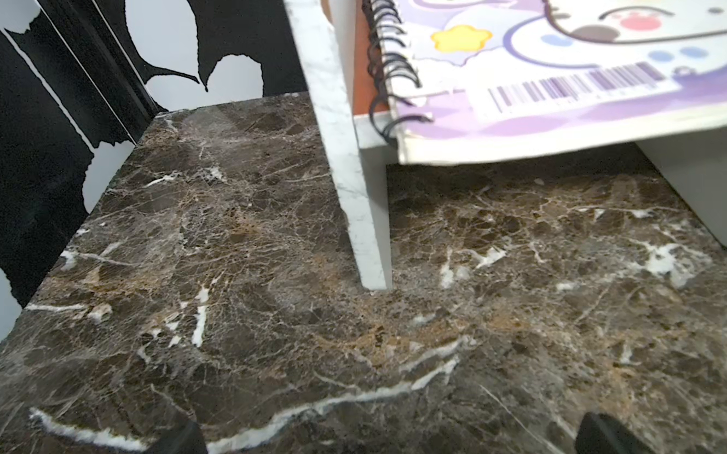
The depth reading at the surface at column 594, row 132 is 79 mm.
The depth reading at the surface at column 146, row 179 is 330 mm.
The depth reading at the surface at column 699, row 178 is 199 mm.
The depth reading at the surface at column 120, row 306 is 241 mm.
